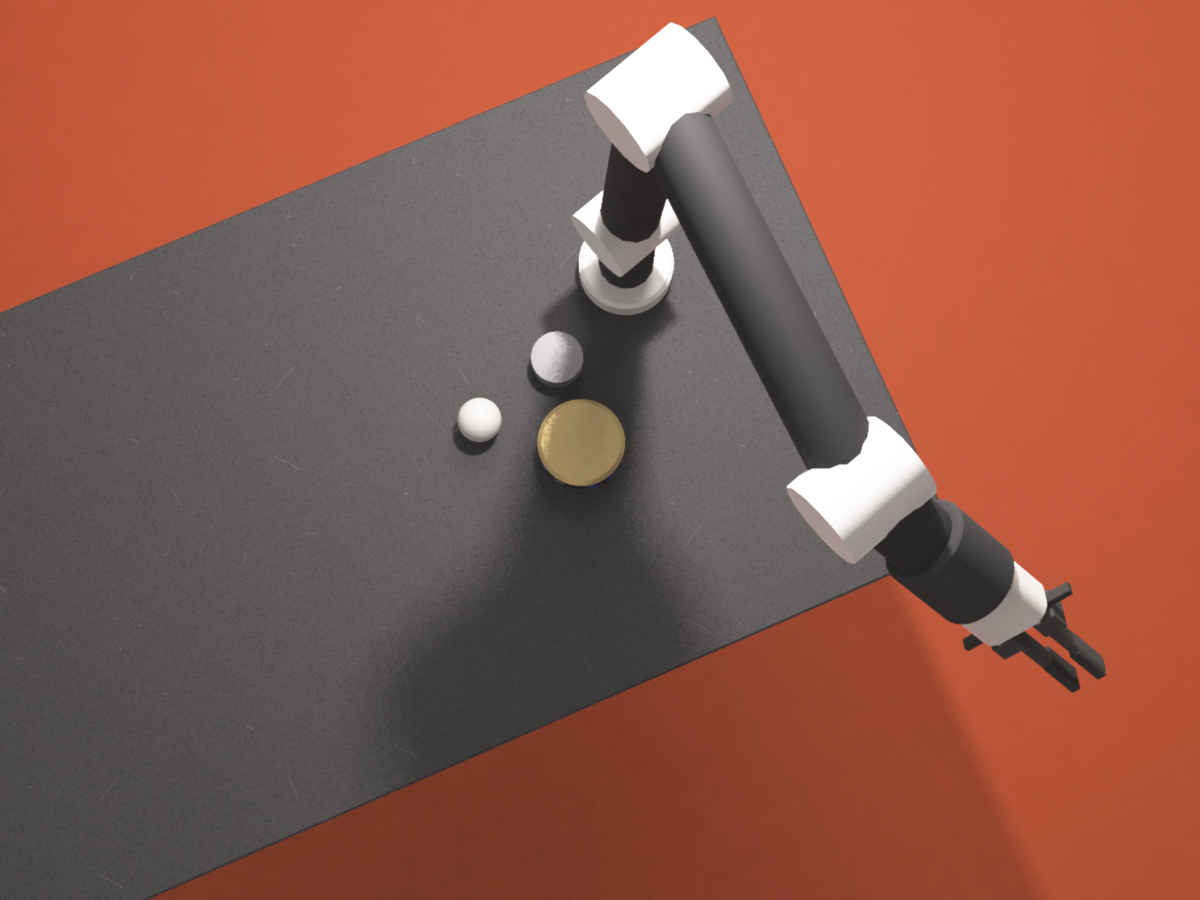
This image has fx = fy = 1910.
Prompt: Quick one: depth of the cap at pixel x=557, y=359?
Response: It's roughly 1.86 m from the lens.

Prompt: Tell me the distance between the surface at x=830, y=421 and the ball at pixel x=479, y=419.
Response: My estimate is 0.59 m.

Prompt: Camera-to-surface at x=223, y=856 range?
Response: I'd estimate 1.82 m.

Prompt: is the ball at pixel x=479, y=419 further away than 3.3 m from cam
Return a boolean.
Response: false

